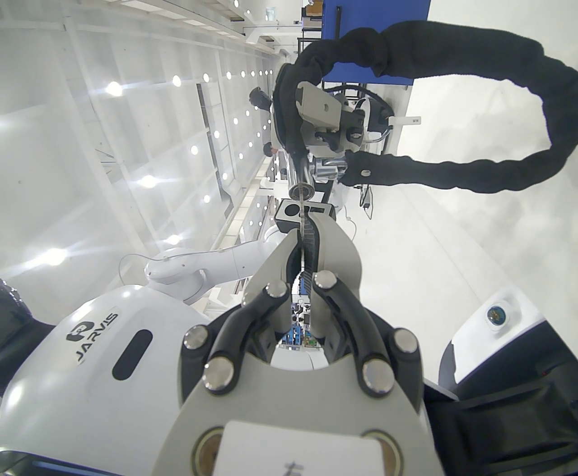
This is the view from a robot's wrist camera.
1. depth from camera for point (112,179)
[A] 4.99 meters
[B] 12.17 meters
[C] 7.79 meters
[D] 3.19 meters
[D] 3.19 meters
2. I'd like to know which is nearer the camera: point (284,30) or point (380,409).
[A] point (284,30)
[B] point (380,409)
[B] point (380,409)
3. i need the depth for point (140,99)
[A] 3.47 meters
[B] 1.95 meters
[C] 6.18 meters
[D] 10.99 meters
[A] 3.47 meters
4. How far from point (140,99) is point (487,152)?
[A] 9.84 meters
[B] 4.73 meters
[B] 4.73 meters
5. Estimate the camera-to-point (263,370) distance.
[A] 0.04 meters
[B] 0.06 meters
[B] 0.06 meters
